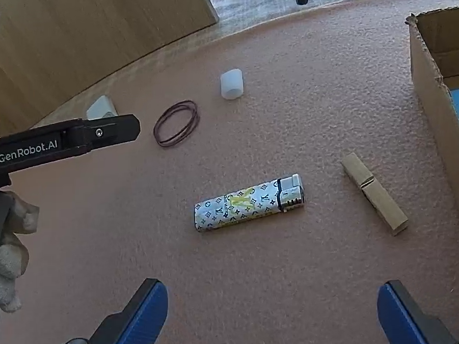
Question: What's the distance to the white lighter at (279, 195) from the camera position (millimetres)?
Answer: Around 211mm.

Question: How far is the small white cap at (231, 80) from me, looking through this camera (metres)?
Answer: Somewhere near 0.276m.

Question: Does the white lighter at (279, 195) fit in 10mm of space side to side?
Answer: nope

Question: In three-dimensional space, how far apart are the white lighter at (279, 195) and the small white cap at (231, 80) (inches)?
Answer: I'd say 5.2in.

